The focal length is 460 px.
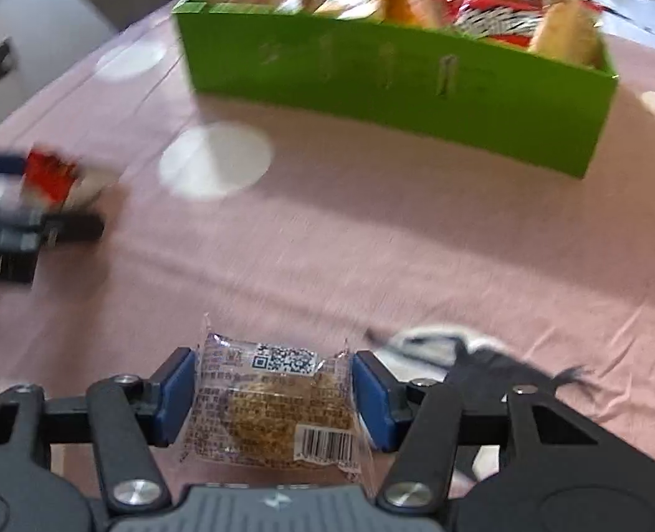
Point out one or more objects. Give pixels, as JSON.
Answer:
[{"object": "clear-wrapped oat cake", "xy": [274, 407]}]

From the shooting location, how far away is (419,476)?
0.208 ft

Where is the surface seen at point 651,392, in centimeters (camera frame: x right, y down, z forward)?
(14.5, 5.6, 16.3)

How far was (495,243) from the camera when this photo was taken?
0.218m

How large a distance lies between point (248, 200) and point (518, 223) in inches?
5.59

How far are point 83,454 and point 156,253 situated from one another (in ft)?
0.346

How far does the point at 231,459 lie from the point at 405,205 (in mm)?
157

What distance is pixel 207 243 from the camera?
0.223 metres

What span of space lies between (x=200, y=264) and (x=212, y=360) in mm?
95

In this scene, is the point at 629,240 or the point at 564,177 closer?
the point at 629,240

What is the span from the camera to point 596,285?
19.9 cm

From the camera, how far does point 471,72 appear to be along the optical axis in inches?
8.95

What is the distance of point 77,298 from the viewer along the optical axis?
203 millimetres

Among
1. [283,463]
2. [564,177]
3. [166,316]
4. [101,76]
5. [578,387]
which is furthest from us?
[101,76]

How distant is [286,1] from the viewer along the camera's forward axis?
27.7 cm

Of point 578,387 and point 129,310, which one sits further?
point 129,310

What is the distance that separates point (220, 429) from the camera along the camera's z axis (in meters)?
0.122

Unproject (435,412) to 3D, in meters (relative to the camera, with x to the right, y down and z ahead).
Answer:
(0.021, 0.028, 0.084)
